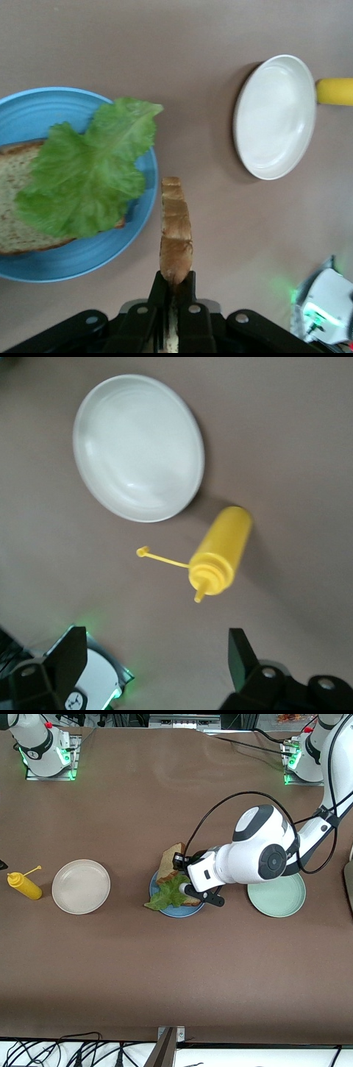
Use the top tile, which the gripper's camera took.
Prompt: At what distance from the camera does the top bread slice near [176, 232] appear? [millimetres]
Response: 152 millimetres

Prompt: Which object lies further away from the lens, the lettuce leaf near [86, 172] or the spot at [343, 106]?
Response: The spot at [343, 106]

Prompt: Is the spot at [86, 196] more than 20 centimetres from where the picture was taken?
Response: Yes

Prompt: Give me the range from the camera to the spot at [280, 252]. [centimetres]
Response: 60.2 centimetres

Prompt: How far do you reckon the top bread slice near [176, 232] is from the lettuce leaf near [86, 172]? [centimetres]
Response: 16.9 centimetres

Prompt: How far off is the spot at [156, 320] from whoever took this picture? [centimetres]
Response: 11.9 centimetres

